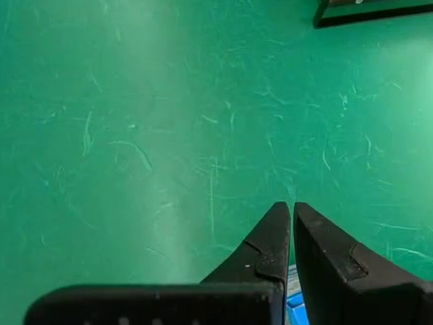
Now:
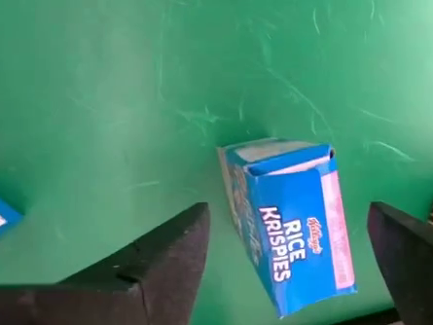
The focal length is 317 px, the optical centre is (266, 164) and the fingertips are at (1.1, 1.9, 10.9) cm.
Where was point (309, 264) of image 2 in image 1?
out of view
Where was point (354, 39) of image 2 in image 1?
[359, 168]
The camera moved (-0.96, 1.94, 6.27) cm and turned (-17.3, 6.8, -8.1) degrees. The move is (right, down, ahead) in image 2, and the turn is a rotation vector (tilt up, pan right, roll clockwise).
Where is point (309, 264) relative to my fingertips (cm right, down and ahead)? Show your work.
Same point in image 1: out of view, so can't triangulate
Depth ~ 12.8 cm
Right of the camera = (x - centre x) * depth / focal length = (309 - 266) * 12.8 / 317 = 1.7 cm
Down from the camera = (y - centre y) * depth / focal length = (264 - 164) * 12.8 / 317 = 4.0 cm
From the fingertips = (right, down, depth) - fingertips = (1.7, 4.0, 12.8) - (1.1, 1.9, 10.9) = (0.6, 2.1, 1.9) cm
Would closing now pinch that exact spot? no
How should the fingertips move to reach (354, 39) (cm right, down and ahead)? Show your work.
Same point in image 1: (359, 168)
Lens distortion: small
With the camera's turn undone = (359, 168) rotated by (17.3, -6.8, 8.1) degrees = (327, 82)
Shift in y = 82 - 39 = 43 px
Pixels from centre = 82 - 164 = -82 px
Depth = (focal length * move down - pixels from centre * move ahead) / shift = (317 * 1.94 - (-82) * 6.27) / 43 = (614.98 - (-514.14)) / 43 = 1129.12 / 43 = 26.3 cm
Right of the camera = (x - centre x) * depth / focal length = (354 - 266) * 26.3 / 317 = 7.3 cm
Down from the camera = (y - centre y) * depth / focal length = (39 - 164) * 26.3 / 317 = -10.4 cm
From the fingertips = (right, down, depth) - fingertips = (7.3, -10.4, 26.3) - (1.1, 1.9, 10.9) = (6.2, -12.3, 15.4) cm
Would closing now pinch that exact spot? no
